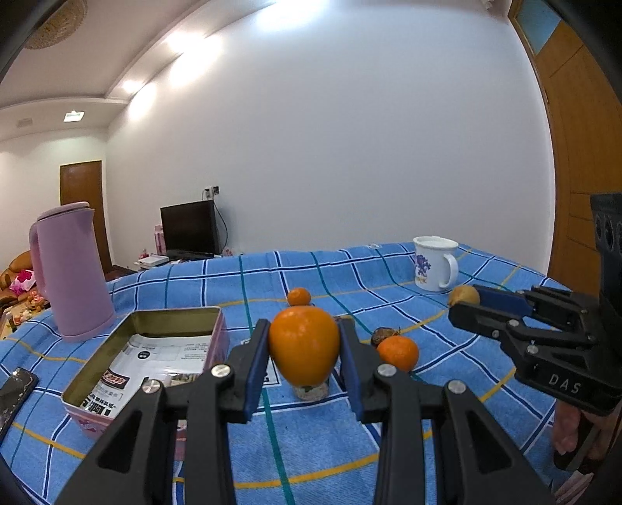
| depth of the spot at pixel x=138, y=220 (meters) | 2.529 |
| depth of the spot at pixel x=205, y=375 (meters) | 0.073 |
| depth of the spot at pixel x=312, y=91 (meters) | 1.274 |
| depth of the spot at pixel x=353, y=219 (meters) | 1.418 |
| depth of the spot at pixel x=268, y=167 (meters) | 1.565 |
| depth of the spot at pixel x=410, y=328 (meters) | 0.307 |
